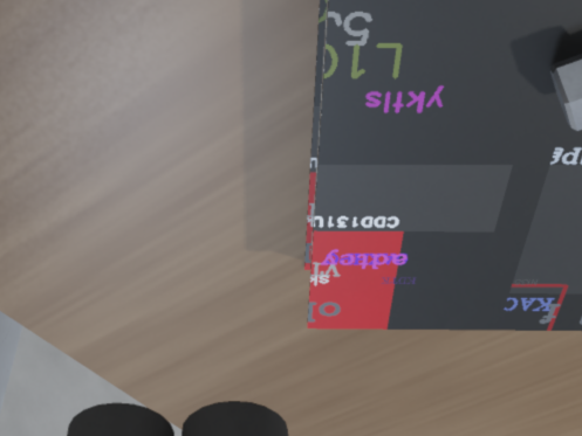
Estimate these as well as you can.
distance from camera to the surface at (41, 244)? In inches, please. -> The surface at (41, 244) sits about 9.0 in away.
distance from camera to the surface at (212, 33)? In inches, please. -> The surface at (212, 33) sits about 7.2 in away.
distance from camera to the book at (493, 147)? In inches, please. -> The book at (493, 147) sits about 7.1 in away.
distance from camera to the surface at (207, 69)? In inches, please. -> The surface at (207, 69) sits about 7.5 in away.
distance from camera to the surface at (472, 102)? In inches, please. -> The surface at (472, 102) sits about 6.8 in away.
distance from camera to the surface at (490, 71)? In inches, please. -> The surface at (490, 71) sits about 6.6 in away.
